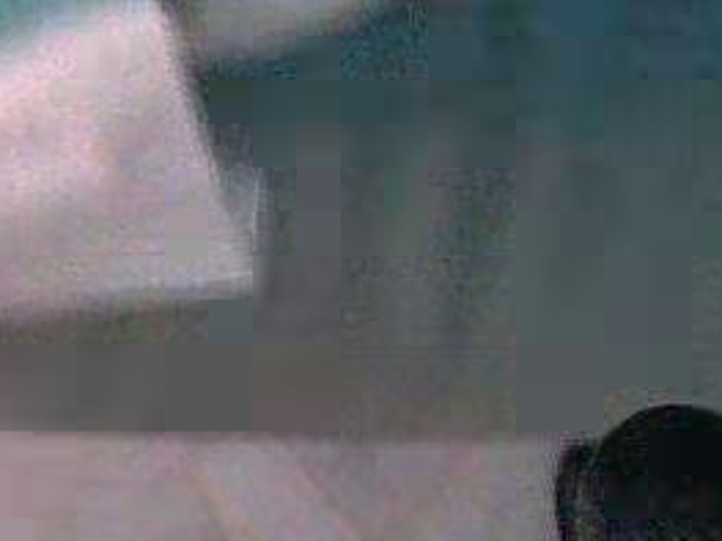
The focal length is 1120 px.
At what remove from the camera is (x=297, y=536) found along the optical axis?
610 mm

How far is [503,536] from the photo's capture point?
0.625 m

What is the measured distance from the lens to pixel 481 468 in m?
0.623

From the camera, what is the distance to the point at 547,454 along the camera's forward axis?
2.067 feet
